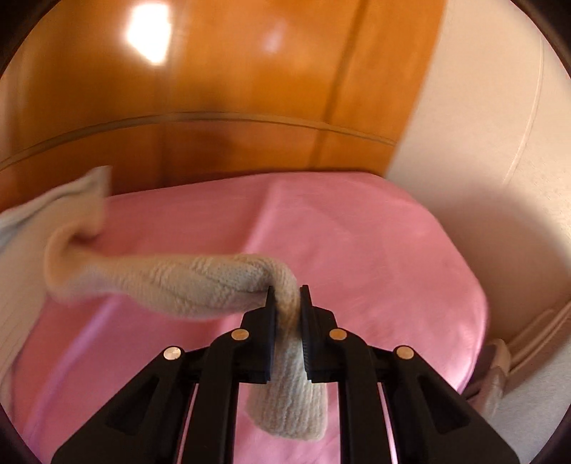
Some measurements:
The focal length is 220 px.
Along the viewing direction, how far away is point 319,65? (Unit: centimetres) 37.1 cm
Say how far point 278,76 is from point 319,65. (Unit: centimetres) 10.1 cm
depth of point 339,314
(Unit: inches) 11.4 in
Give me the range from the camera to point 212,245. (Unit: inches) 13.1 in
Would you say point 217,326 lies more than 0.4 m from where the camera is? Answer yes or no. No
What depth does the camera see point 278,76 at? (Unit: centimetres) 36.0 cm
